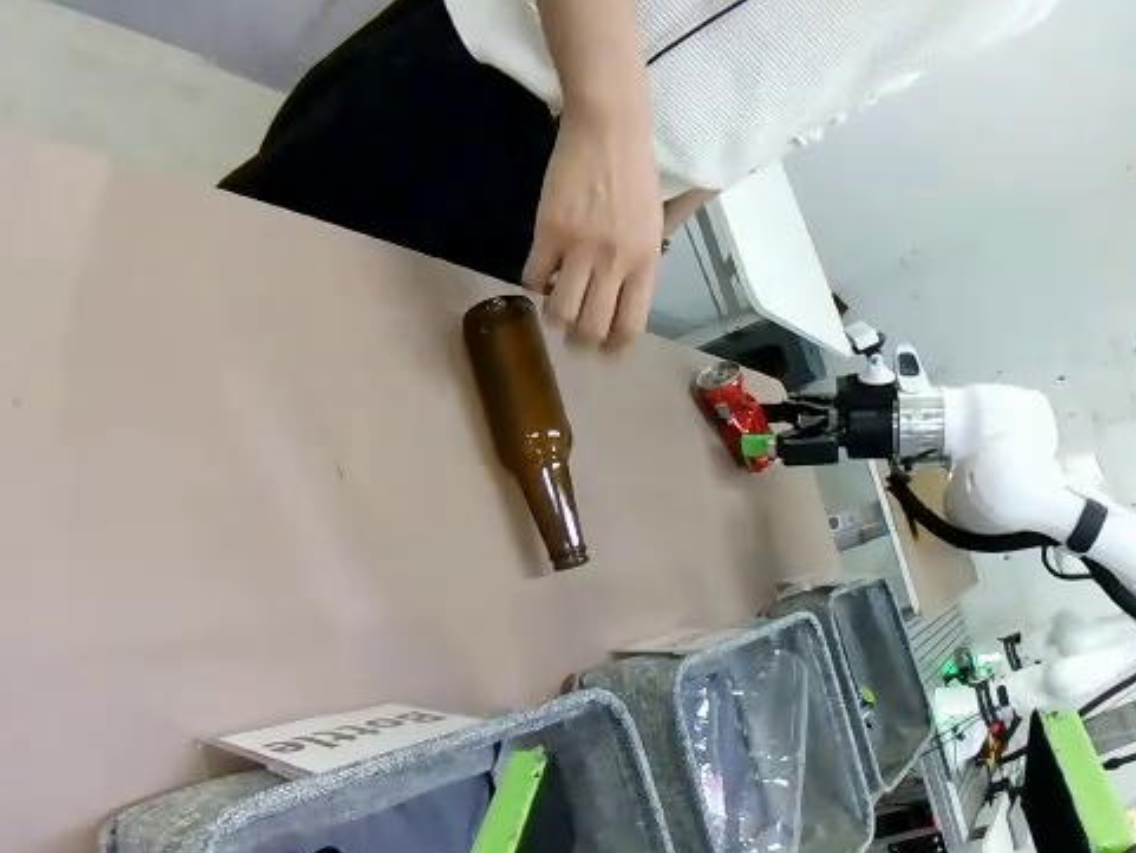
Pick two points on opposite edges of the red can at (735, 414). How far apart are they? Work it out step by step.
Physical size ≈ 12.8 cm
Edges: (709, 366), (765, 467)
Size in pixels = √((765 − 709)² + (467 − 366)²) = 115 px
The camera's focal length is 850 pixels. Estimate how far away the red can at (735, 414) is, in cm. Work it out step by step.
Distance = focal length × physical size ÷ size in pixels = 850 × 12.8 ÷ 115 = 94.6 cm
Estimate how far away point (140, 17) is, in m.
1.32
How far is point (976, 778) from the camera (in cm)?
230.0
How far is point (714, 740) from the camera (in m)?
0.72
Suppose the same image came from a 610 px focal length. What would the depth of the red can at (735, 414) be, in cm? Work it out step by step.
Distance = focal length × physical size ÷ size in pixels = 610 × 12.8 ÷ 115 = 67.9 cm
